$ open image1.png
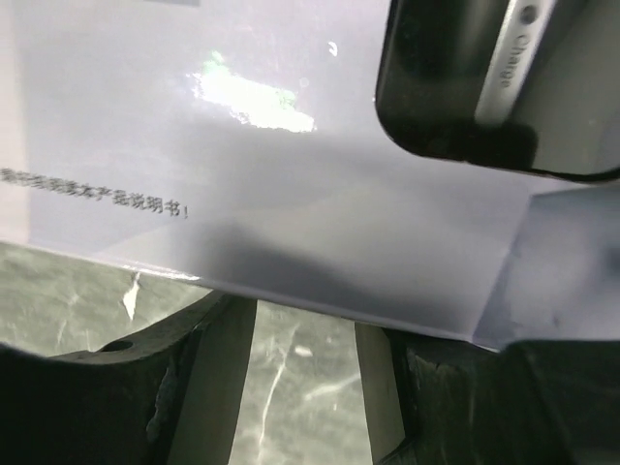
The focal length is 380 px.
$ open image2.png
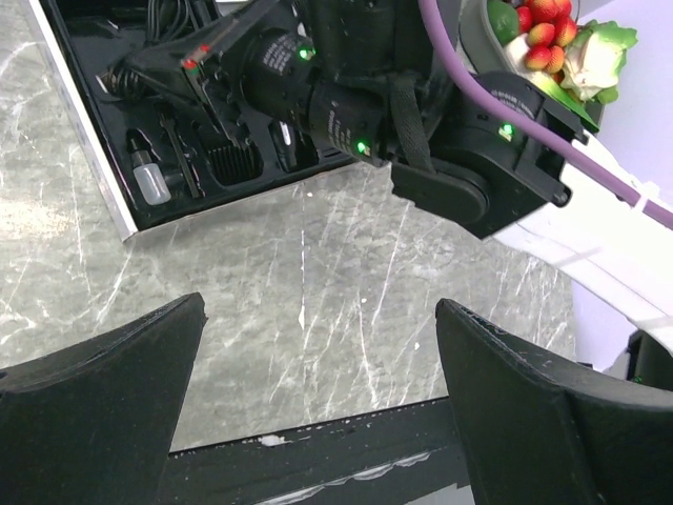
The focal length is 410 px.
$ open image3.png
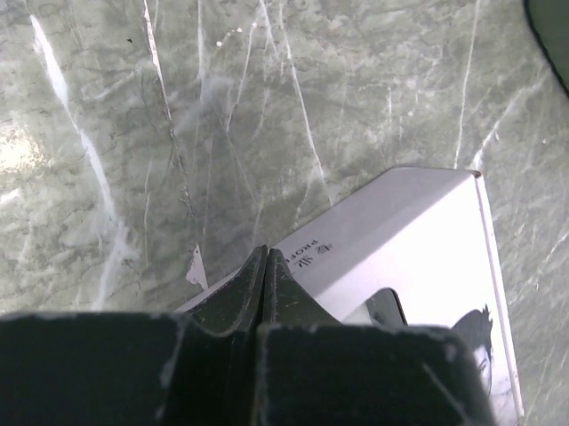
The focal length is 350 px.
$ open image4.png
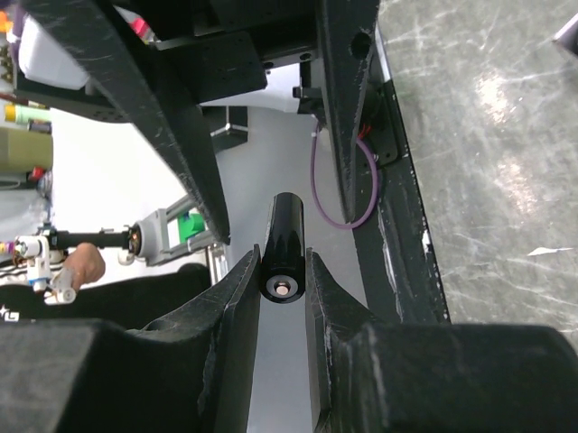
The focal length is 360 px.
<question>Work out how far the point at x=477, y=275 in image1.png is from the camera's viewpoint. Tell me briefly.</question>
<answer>75 mm from the camera.</answer>
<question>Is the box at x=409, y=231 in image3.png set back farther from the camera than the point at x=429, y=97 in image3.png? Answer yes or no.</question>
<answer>no</answer>
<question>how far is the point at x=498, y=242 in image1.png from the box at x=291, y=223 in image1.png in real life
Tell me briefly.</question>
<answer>~40 mm</answer>
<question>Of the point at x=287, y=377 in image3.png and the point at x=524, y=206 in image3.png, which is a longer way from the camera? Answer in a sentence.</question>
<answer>The point at x=524, y=206 in image3.png is further.</answer>
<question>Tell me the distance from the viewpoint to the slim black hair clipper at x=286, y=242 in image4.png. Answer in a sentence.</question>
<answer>Its depth is about 146 mm.</answer>
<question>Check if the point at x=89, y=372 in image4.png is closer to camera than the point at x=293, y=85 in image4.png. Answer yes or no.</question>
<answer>yes</answer>
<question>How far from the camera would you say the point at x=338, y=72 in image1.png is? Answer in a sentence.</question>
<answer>I'd say 65 mm.</answer>
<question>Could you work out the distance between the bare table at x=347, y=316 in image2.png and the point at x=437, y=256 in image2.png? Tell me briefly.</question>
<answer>Around 177 mm.</answer>
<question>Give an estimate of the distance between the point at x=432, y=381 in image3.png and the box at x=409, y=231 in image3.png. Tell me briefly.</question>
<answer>Looks like 138 mm.</answer>
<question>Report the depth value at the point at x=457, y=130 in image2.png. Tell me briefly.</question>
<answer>Looks like 210 mm.</answer>
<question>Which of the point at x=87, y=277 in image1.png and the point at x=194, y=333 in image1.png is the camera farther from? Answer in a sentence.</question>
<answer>The point at x=87, y=277 in image1.png, it's more distant.</answer>
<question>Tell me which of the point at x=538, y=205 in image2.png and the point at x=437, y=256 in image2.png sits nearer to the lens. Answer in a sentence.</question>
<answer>The point at x=538, y=205 in image2.png is nearer the lens.</answer>
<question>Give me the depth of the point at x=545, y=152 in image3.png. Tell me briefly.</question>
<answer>326 mm, roughly.</answer>
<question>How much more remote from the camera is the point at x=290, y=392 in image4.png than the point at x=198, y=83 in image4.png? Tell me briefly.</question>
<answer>Roughly 480 mm farther from the camera.</answer>
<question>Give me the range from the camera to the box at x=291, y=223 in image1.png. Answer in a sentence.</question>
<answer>It's 76 mm away.</answer>
